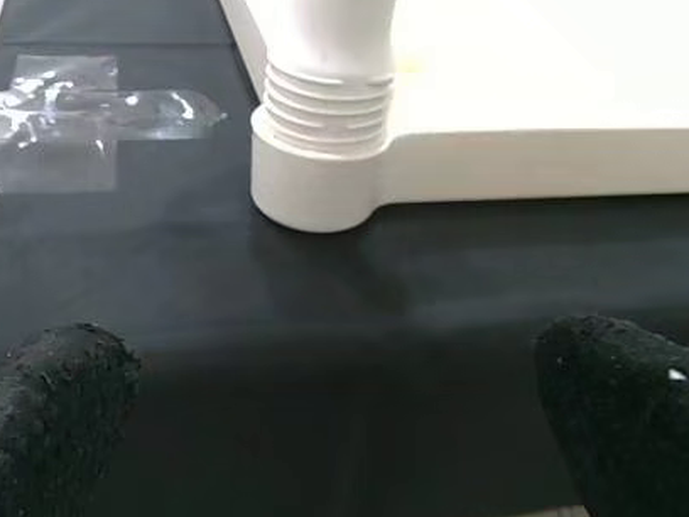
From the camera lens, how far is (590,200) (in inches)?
13.09

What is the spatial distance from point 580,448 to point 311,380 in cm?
15.3

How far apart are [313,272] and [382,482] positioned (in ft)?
0.282

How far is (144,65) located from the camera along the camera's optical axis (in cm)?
40.6

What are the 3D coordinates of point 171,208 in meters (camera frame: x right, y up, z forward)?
(-0.074, 0.021, 0.288)

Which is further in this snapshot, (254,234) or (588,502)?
(254,234)

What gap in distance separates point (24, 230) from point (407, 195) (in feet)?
0.523

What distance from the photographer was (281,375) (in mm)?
236

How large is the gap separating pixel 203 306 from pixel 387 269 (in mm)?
74

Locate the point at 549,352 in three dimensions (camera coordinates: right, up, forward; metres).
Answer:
(0.029, -0.014, 0.102)

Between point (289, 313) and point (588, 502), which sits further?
point (289, 313)

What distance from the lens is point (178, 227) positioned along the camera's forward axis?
278mm

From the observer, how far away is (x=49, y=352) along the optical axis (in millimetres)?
80

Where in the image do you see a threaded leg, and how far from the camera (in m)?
(341, 53), 0.245 m

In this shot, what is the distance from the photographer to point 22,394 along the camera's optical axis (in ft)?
0.229

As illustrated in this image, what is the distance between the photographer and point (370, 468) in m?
0.261

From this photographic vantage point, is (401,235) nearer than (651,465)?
No

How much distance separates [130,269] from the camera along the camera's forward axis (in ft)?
0.831
